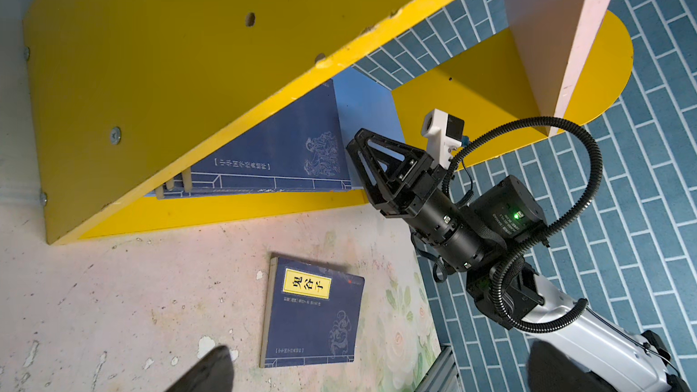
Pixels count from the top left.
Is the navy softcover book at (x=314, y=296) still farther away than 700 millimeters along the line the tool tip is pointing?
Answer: no
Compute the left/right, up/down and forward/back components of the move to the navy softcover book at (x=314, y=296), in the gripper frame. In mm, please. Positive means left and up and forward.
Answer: [+95, -271, +286]
